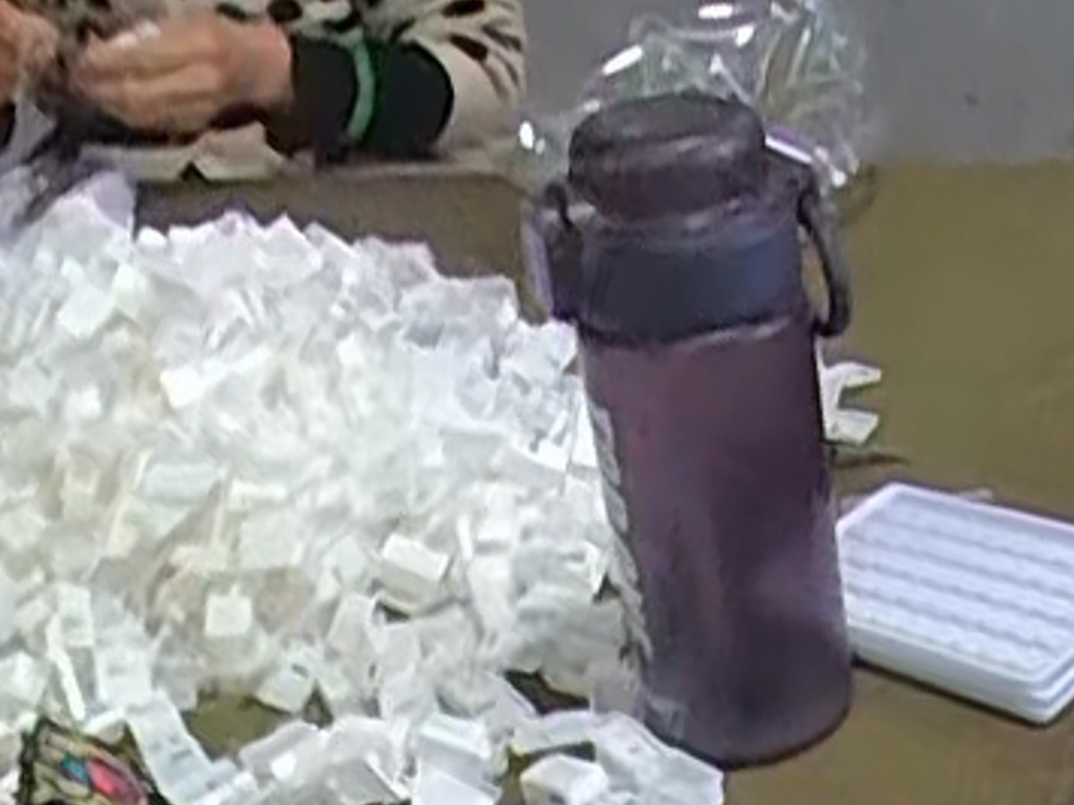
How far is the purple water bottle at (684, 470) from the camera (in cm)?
54.6
